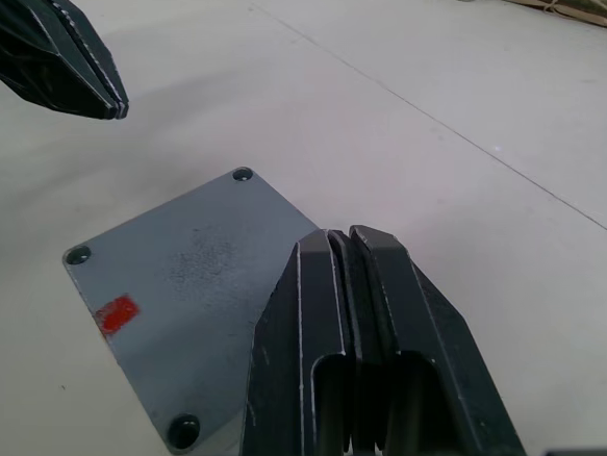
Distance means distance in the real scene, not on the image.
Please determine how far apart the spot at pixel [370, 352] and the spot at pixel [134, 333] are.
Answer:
Straight line: 7.3 centimeters.
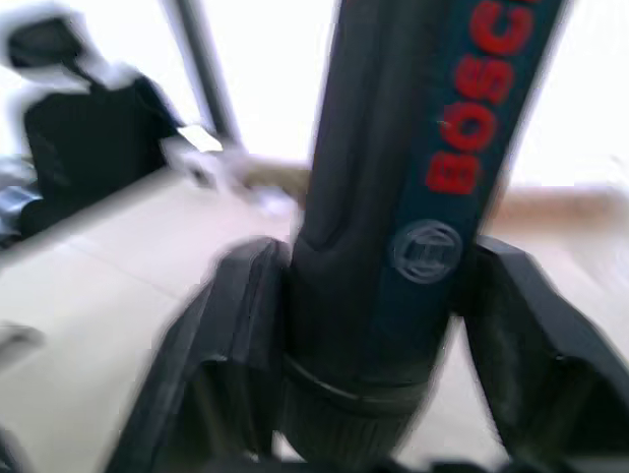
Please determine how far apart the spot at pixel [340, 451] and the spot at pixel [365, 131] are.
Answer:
Straight line: 6.9 centimeters.
